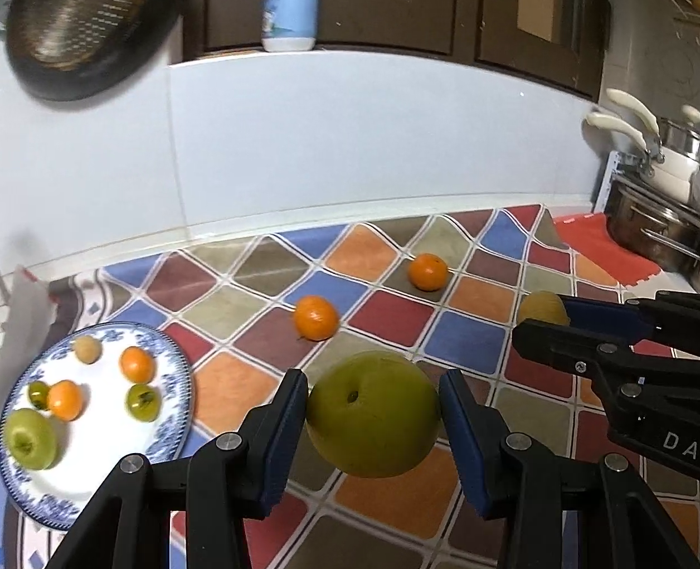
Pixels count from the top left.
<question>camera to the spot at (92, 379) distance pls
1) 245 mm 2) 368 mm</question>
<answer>1</answer>
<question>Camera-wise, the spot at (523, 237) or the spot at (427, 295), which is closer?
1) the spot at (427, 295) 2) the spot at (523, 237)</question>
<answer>1</answer>
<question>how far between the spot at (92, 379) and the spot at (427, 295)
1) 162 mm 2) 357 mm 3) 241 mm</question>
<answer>2</answer>
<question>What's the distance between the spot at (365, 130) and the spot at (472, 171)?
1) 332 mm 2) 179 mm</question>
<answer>2</answer>
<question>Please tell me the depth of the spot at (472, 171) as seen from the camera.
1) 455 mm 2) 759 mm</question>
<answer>1</answer>
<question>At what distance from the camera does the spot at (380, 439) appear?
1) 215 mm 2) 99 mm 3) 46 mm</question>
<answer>2</answer>
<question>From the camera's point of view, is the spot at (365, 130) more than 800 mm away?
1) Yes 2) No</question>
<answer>2</answer>
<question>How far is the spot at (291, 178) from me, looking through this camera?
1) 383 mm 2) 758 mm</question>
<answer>1</answer>
